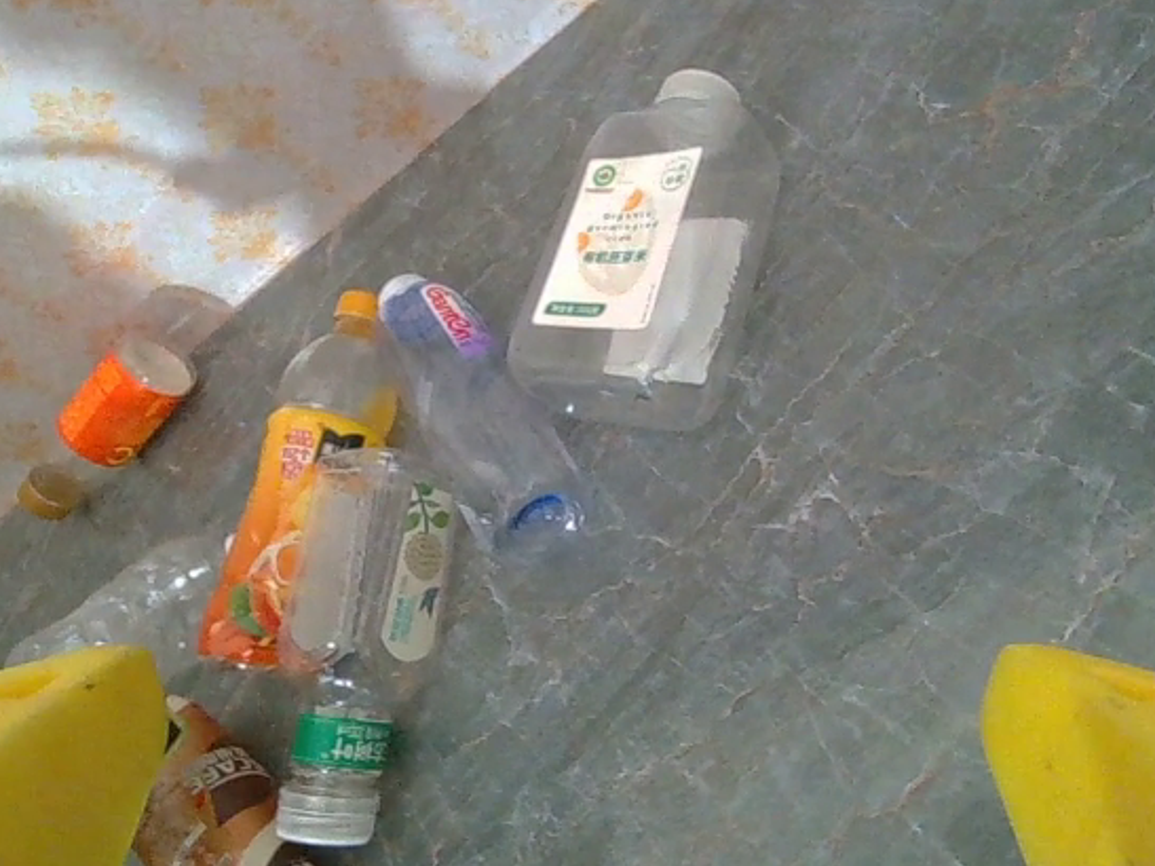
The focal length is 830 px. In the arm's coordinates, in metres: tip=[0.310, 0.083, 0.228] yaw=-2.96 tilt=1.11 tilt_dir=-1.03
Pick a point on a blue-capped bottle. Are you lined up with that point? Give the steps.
Blue-capped bottle: at (488, 434)
Going straight down, the gripper lands at: (984, 792)
Offset right in the picture ≈ -0.153 m
Offset up in the picture ≈ 0.139 m
Picture right, in the arm's axes = (cos(yaw), sin(yaw)) = (cos(-2.96), sin(-2.96)) = (-0.984, -0.181)
Picture up, in the arm's axes = (-sin(yaw), cos(yaw)) = (0.181, -0.984)
Move = offset right × picture right + offset up × picture up = -0.153 × (-0.984, -0.181) + 0.139 × (0.181, -0.984) = (0.176, -0.109) m
Target = tip + move = (0.310, 0.083) + (0.176, -0.109) = (0.486, -0.026) m
Length of the move = √(0.176² + (-0.109)²) = 0.207 m
Lined up (within 0.02 m)? 0.207 ≥ 0.02, so no
